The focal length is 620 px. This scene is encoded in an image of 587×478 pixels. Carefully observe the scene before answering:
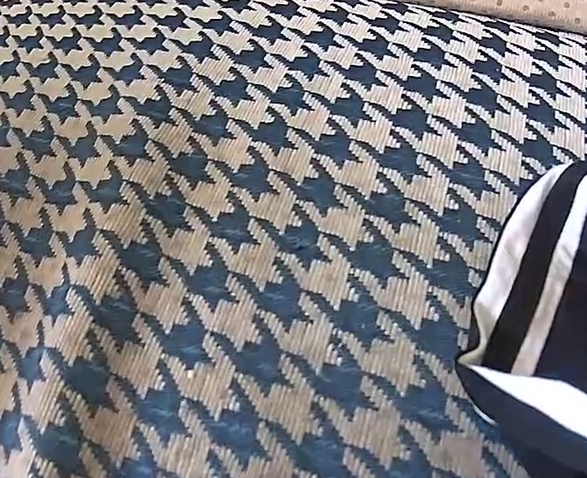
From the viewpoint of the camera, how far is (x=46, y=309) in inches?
7.56

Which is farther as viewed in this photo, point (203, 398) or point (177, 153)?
point (177, 153)

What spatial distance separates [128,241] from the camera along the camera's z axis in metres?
0.200

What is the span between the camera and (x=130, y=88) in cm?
25.2

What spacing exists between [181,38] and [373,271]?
0.154 m

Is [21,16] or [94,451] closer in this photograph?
[94,451]

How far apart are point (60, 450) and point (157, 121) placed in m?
0.132

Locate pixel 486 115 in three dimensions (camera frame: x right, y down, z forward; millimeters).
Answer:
(74, -51, 232)

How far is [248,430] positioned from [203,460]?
1.5 cm

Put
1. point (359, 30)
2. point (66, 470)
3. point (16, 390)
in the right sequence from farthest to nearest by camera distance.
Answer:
point (359, 30), point (16, 390), point (66, 470)

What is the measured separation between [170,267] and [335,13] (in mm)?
156

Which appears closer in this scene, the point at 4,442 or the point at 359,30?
the point at 4,442

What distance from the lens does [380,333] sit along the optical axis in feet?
0.589

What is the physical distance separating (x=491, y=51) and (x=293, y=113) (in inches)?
3.80

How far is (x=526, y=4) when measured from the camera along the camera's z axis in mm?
275

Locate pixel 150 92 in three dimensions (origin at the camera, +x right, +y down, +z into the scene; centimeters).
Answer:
(-6.0, -6.2, 24.8)

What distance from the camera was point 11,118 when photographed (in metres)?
0.253

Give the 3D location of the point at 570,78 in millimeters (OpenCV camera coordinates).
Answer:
(118, -75, 246)

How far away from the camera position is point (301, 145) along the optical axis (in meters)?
0.227

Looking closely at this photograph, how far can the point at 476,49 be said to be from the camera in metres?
0.261

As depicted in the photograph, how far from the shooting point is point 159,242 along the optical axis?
0.204m

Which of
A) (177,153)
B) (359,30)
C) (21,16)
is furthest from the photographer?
(21,16)

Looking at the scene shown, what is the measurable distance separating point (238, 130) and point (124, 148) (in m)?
0.044
